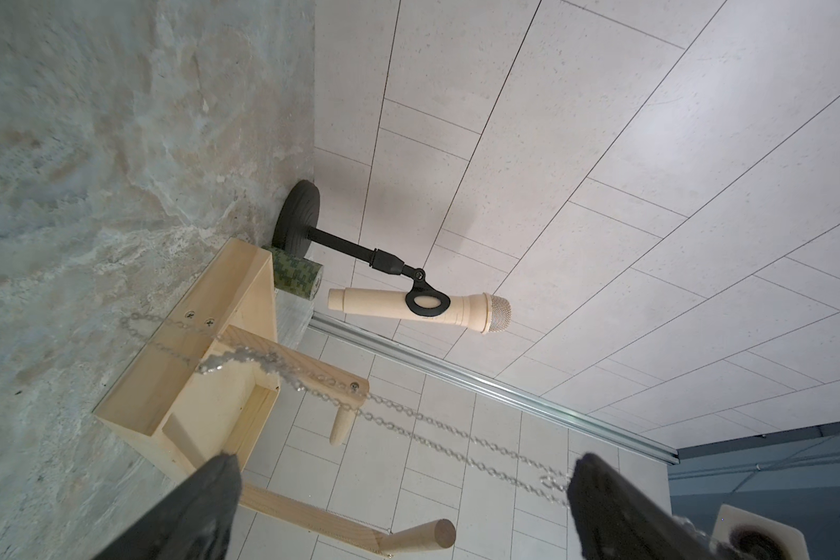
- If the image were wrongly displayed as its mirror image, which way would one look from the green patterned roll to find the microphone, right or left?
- Left
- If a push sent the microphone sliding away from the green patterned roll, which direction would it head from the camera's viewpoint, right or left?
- Right
